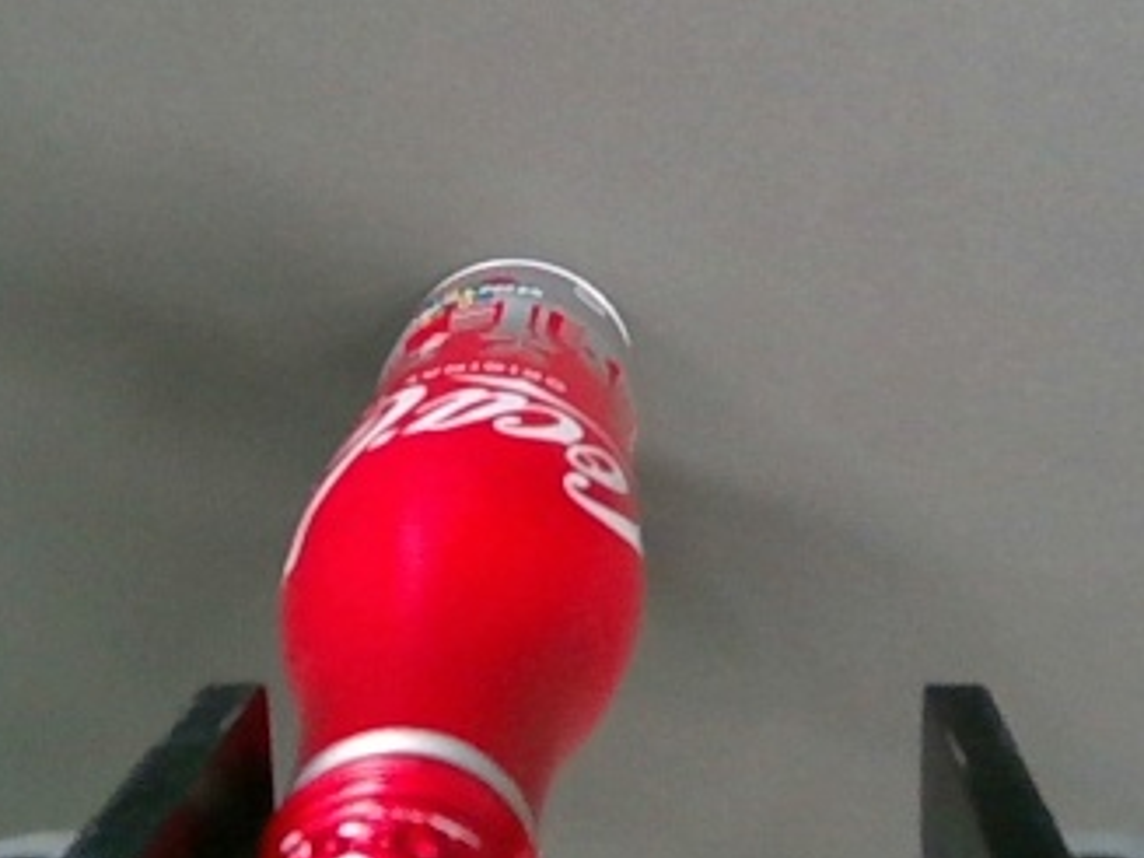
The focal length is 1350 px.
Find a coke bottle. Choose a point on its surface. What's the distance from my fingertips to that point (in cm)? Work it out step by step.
Where the fingertips would meet: at (578, 728), depth ≈ 15.5 cm
Coke bottle: at (463, 586), depth ≈ 15.2 cm
Forward = object depth - fingertip depth = 15.2 - 15.5 = -0.3 cm
Right of the fingertips ≈ -1.3 cm
Down from the fingertips ≈ -1.7 cm
Total distance = √(forward² + right² + down²) = √((-0.3)² + (-1.3)² + (-1.7)²) = 2.2 cm
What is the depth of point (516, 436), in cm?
17.9
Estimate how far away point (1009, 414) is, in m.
0.30
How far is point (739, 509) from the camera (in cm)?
30.1
